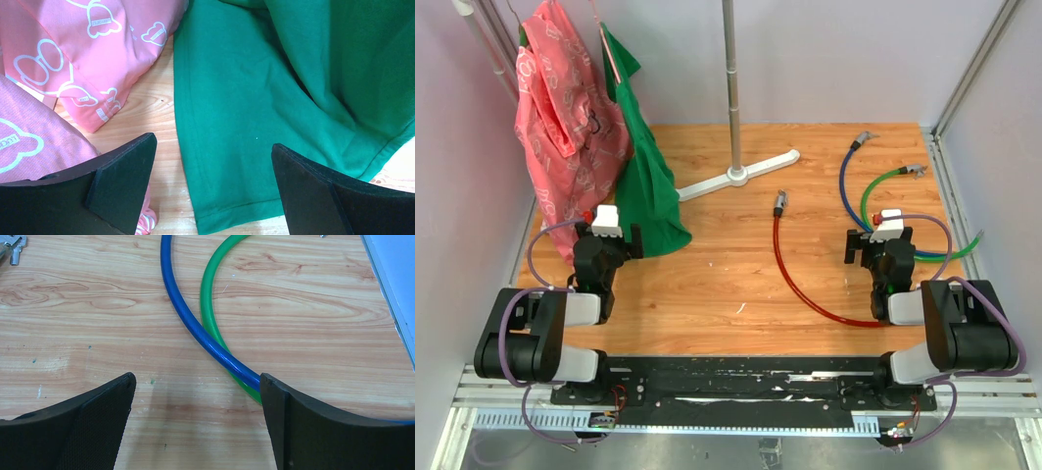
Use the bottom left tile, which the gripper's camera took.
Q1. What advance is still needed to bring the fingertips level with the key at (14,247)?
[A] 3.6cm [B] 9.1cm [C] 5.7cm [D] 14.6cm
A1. [D] 14.6cm

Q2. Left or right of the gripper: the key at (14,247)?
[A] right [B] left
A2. [B] left

